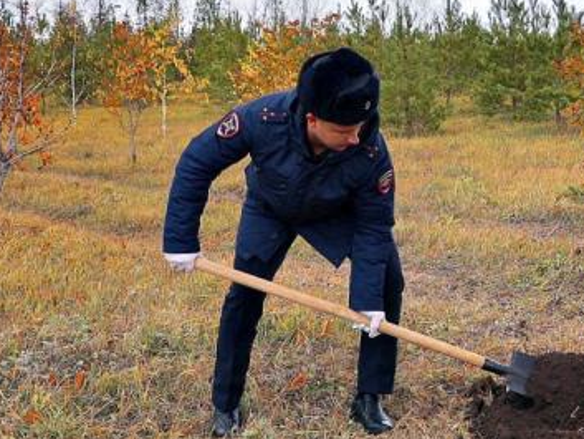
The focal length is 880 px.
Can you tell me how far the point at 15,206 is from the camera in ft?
33.1

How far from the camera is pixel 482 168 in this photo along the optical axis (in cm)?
1146

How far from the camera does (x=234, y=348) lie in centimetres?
377

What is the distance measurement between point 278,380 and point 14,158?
578 cm

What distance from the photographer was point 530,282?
5.99 m

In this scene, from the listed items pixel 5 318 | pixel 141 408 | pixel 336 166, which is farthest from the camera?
pixel 5 318

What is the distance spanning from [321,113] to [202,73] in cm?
2224

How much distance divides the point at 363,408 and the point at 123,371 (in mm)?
1309

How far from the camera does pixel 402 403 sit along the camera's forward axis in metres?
3.97

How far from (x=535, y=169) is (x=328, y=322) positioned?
6.80 m

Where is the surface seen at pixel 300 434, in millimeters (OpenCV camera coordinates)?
(38, 871, 3679)

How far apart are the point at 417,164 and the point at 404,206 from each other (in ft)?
10.3

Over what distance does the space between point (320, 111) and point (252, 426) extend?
142cm

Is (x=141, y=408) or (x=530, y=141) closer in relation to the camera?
(x=141, y=408)

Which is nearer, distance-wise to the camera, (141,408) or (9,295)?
(141,408)

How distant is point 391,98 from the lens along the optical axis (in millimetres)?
16471

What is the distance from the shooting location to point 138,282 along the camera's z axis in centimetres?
616

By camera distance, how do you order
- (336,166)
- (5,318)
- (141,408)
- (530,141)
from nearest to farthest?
(336,166), (141,408), (5,318), (530,141)

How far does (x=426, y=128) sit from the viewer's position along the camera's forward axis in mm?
16715

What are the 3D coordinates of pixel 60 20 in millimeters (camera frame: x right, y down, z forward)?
(-5543, -4770, 21086)

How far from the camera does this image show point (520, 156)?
1250 centimetres

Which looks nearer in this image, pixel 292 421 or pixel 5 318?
pixel 292 421

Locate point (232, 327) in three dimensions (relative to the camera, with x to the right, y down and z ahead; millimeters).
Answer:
(-247, 447, 3766)
